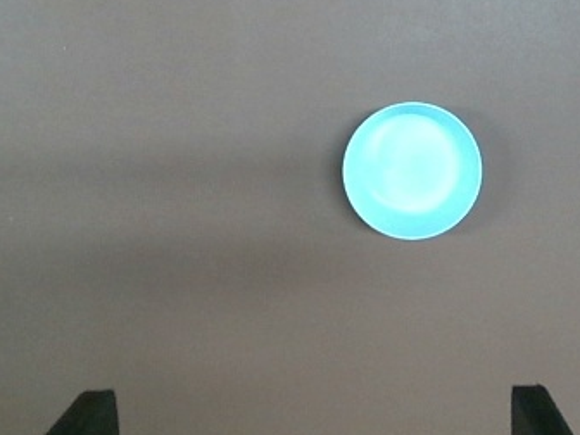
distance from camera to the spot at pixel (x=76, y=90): 636 mm
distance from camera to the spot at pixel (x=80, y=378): 701 mm
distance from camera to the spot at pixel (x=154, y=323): 678 mm
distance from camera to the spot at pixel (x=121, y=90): 630 mm
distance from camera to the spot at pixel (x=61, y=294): 683 mm
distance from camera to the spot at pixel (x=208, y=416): 693 mm
